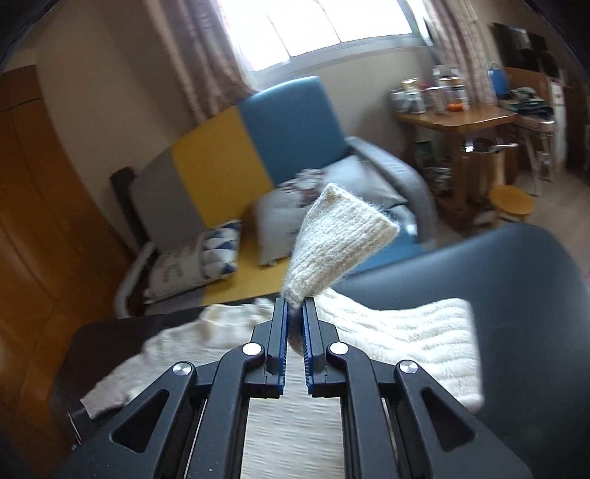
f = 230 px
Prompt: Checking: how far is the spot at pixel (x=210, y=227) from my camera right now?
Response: 41.8 in from the camera.

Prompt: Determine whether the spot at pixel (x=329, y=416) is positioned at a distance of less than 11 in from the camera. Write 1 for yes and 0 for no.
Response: 1

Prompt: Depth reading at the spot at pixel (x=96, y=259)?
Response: Somewhere near 44.6 in.

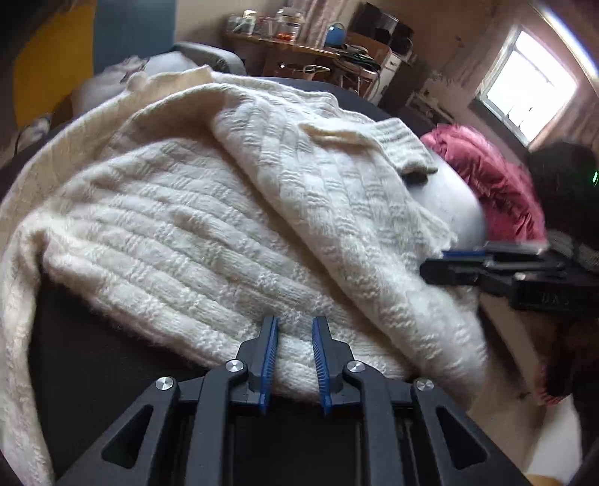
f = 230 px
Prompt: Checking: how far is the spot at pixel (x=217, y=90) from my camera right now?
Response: 6.4 in from the camera.

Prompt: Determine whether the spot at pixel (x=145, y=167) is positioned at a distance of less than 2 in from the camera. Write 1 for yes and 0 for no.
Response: 0

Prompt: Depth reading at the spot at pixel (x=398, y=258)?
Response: Somewhere near 6.2 in.

